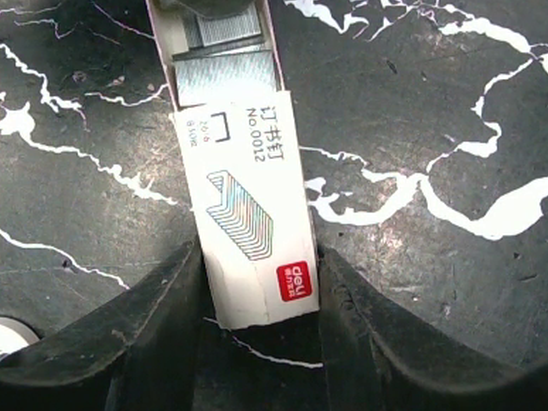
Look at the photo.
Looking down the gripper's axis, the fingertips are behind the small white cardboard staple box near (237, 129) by 1.4 centimeters.
